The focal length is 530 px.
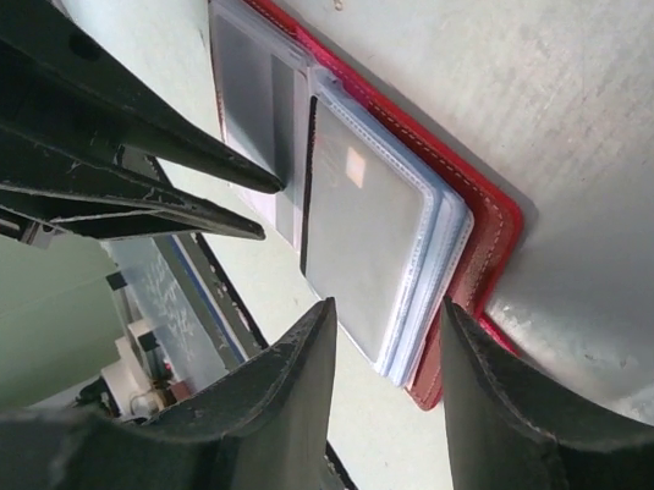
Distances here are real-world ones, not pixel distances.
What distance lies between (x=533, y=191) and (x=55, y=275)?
178.6cm

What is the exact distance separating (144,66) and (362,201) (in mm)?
245

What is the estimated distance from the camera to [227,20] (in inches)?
7.82

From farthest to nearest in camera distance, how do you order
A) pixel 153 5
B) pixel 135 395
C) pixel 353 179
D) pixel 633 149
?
1. pixel 135 395
2. pixel 153 5
3. pixel 353 179
4. pixel 633 149

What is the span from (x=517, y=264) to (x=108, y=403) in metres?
1.136

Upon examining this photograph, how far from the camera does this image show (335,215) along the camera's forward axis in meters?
0.181

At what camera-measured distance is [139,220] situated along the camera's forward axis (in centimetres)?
22.6

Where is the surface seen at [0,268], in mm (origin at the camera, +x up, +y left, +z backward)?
(-65, 892, -1564)

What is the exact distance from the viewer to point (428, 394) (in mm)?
186

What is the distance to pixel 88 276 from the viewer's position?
175.9cm

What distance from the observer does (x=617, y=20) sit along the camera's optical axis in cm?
8.7

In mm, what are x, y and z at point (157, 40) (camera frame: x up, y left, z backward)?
(114, 93, -308)

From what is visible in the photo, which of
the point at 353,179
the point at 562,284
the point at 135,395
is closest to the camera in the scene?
the point at 562,284

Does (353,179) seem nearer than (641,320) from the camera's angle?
No

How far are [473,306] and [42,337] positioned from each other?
6.479 ft

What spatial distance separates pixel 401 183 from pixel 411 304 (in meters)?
0.041

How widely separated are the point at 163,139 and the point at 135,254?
1.692 feet

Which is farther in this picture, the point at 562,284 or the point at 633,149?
the point at 562,284

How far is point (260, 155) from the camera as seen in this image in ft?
0.719

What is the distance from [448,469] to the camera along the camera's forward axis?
0.683 feet

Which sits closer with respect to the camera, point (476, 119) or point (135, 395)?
point (476, 119)

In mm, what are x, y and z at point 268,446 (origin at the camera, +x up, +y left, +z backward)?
(-25, 7, -67)

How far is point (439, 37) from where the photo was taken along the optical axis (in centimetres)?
12.5
